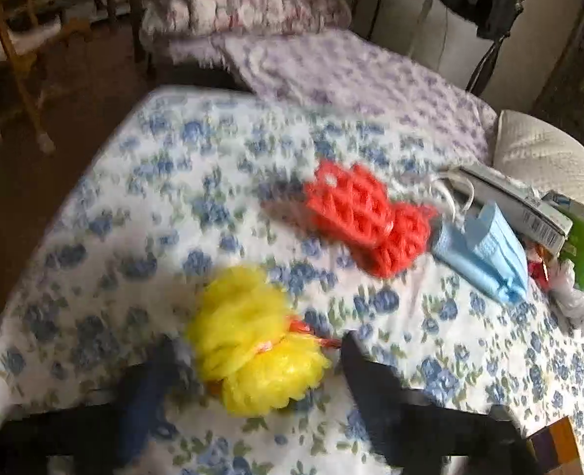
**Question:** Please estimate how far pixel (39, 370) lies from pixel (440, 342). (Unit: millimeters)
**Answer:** 199

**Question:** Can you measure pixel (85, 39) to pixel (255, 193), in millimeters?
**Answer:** 1277

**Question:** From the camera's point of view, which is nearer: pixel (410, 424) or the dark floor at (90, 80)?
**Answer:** pixel (410, 424)

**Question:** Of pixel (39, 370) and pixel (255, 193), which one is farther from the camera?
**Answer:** pixel (255, 193)

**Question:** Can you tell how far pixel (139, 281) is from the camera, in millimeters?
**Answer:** 130

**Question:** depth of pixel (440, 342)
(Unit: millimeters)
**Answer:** 140

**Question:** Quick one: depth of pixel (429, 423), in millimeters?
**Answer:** 63

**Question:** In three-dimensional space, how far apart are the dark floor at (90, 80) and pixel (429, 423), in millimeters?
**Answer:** 1795

